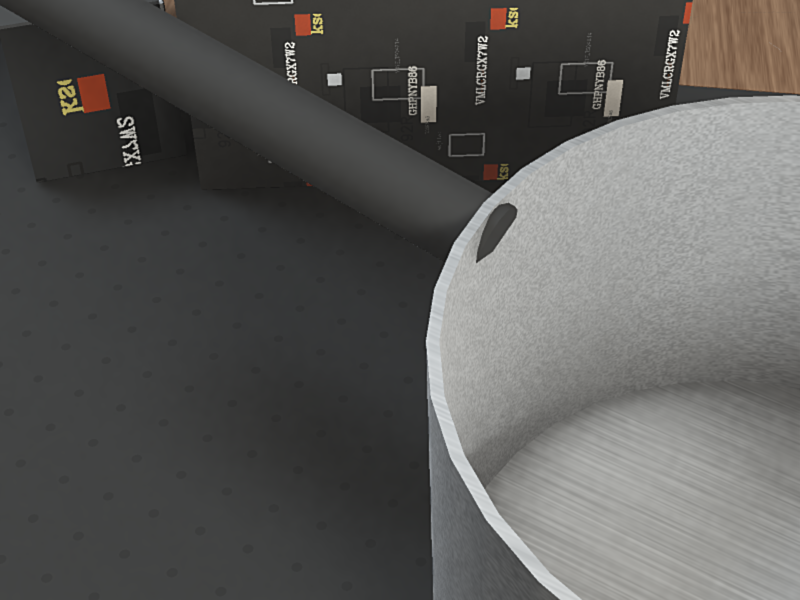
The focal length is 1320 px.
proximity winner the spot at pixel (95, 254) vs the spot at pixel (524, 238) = the spot at pixel (524, 238)
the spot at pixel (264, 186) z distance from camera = 52 centimeters
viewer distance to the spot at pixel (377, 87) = 49 centimeters
